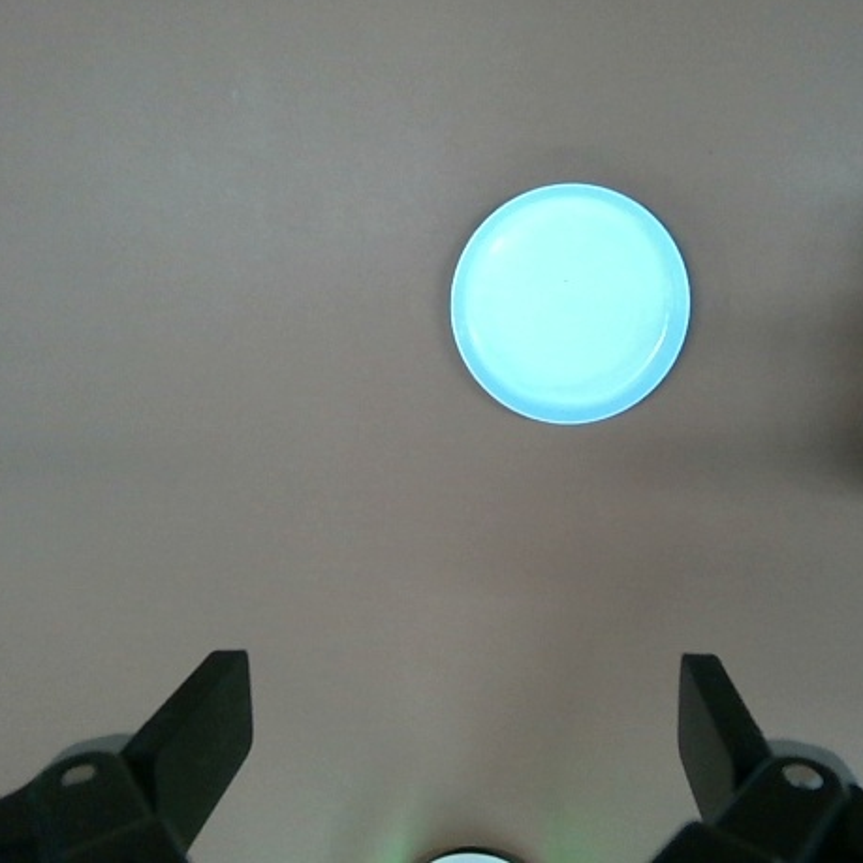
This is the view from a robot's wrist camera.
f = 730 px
Input: What's the distance from the claw tips to the blue plate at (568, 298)? Tell me briefly.
Output: I'd put it at 44.8 centimetres.
